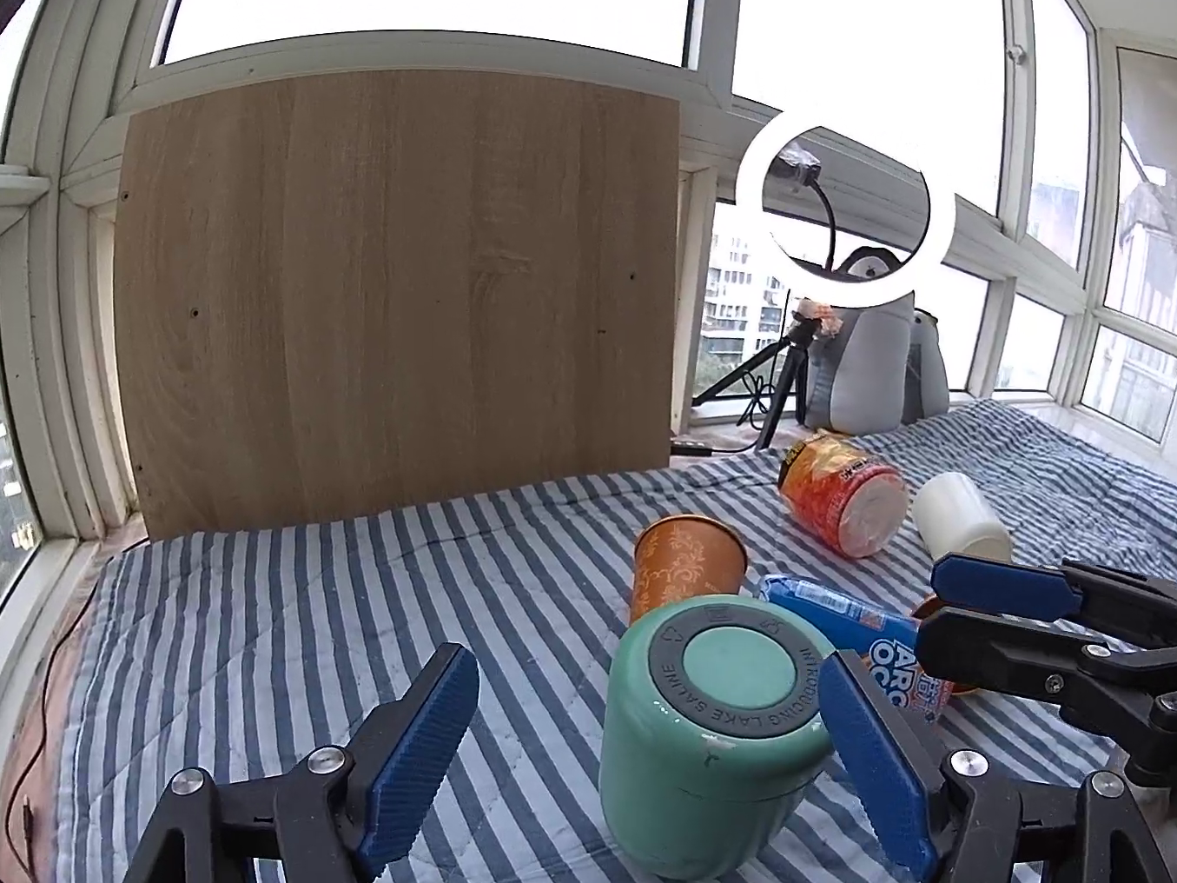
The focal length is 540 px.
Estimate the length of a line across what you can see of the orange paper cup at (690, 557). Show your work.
Real span ≈ 7.0 cm
Edges: (633, 575), (742, 542)
Span in pixels = √((742 − 633)² + (575 − 542)²) = 114 px
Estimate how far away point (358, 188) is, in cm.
33.7
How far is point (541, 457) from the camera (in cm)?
50.9
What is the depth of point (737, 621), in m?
0.169
